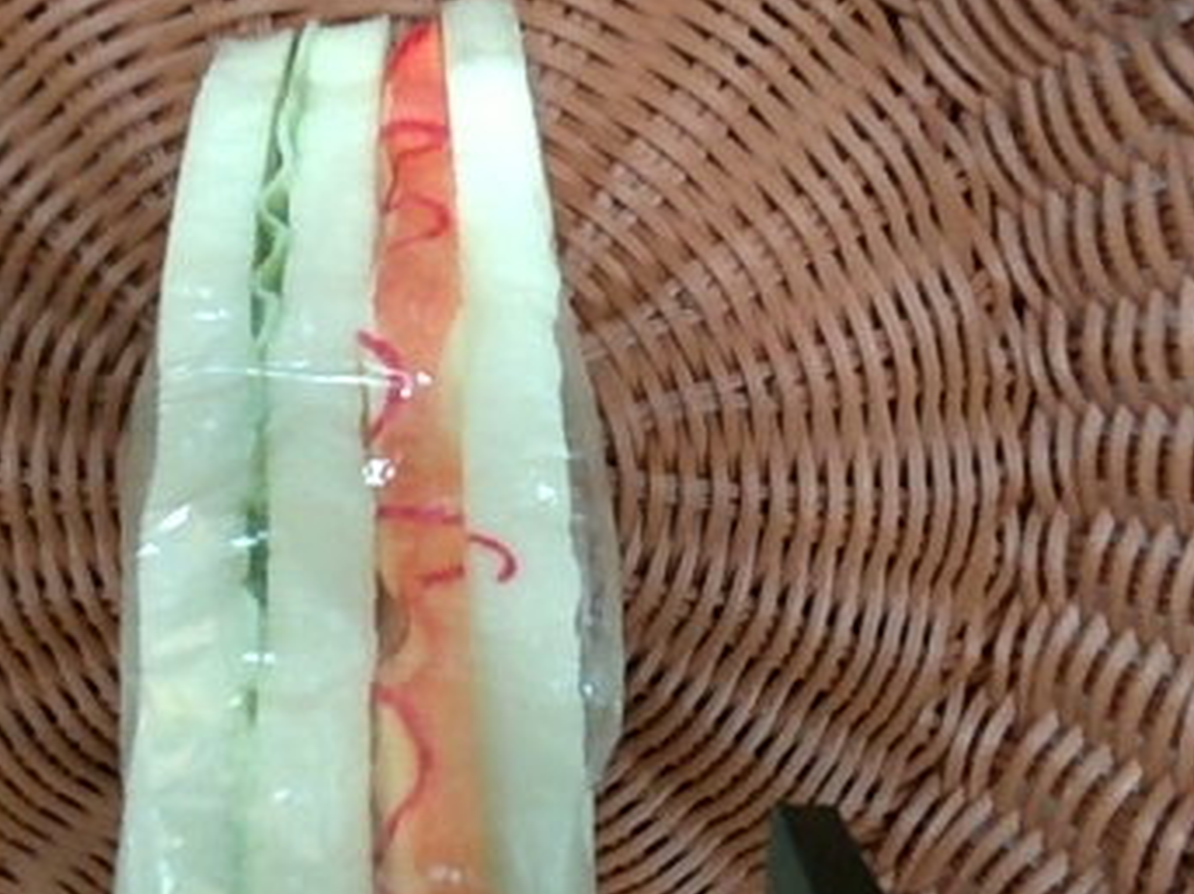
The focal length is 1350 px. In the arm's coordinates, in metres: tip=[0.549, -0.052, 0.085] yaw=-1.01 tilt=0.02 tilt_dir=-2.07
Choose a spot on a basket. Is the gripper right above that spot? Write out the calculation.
Basket: at (983, 203)
Going straight down, the gripper lands at: (379, 825)
Offset right in the picture ≈ 0.097 m
Offset up in the picture ≈ 0.071 m
Picture right, in the arm's axes = (cos(yaw), sin(yaw)) = (cos(-1.01), sin(-1.01)) = (0.532, -0.847)
Picture up, in the arm's axes = (-sin(yaw), cos(yaw)) = (0.847, 0.532)
Move = offset right × picture right + offset up × picture up = 0.097 × (0.532, -0.847) + 0.071 × (0.847, 0.532) = (0.112, -0.044) m
Target = tip + move = (0.549, -0.052) + (0.112, -0.044) = (0.661, -0.096) m
Distance to move = √(0.112² + (-0.044)²) = 0.120 m
Lined up (within 0.02 m)? 0.120 ≥ 0.02, so no
